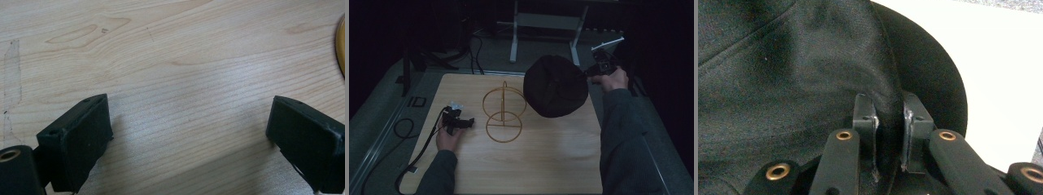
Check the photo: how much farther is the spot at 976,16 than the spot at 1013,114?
0.052m.
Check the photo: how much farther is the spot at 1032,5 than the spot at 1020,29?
0.592m.
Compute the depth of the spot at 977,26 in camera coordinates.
0.366m.
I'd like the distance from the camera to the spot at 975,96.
0.342m.
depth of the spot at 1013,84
0.328m.
